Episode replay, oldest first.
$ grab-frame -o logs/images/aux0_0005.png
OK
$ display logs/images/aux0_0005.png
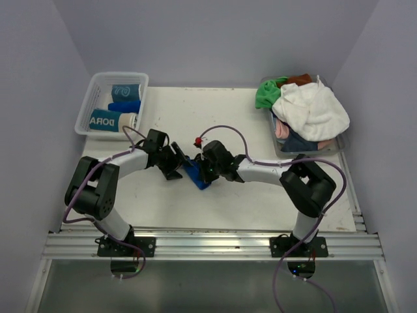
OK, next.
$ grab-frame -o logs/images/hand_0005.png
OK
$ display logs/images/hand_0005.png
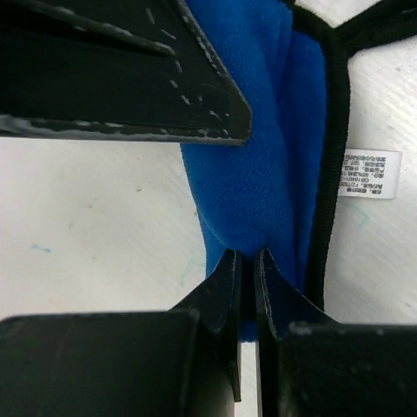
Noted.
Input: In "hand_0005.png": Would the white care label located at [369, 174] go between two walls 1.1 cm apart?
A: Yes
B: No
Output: B: No
